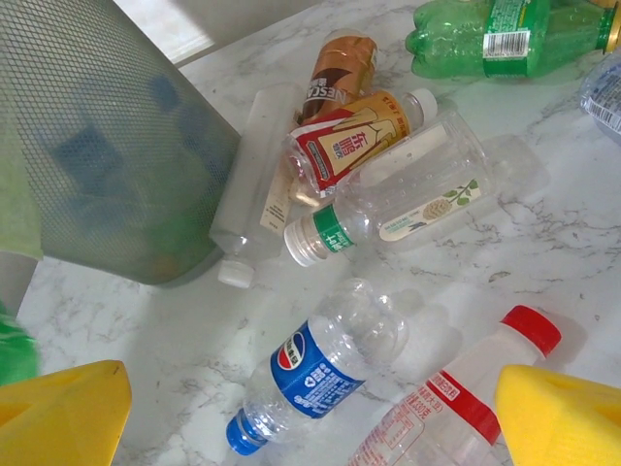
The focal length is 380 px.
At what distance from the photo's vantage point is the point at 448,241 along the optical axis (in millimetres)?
293

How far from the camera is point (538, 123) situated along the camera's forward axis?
292 mm

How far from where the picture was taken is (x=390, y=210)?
272mm

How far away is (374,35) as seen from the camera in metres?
0.427

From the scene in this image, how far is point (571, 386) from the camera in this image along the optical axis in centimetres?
7.7

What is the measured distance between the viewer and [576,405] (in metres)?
0.069

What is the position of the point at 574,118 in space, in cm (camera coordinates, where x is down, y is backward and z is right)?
(-8.7, -28.0, 19.6)

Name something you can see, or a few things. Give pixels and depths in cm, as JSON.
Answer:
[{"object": "red-capped bottle", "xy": [466, 388], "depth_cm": 21.0}, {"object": "Pepsi bottle", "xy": [320, 374], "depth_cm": 24.4}]

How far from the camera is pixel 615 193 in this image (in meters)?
0.248

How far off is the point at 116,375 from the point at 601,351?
0.255m

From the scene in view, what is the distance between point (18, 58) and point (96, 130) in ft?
0.187

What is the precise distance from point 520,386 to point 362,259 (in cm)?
24.2

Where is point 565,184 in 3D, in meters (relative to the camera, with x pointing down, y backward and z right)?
(-0.036, -0.266, 0.179)

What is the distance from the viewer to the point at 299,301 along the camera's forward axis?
13.36 inches

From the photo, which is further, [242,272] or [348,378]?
[242,272]

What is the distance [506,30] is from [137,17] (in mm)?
555

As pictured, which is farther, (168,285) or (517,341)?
(168,285)

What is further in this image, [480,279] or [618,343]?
[480,279]
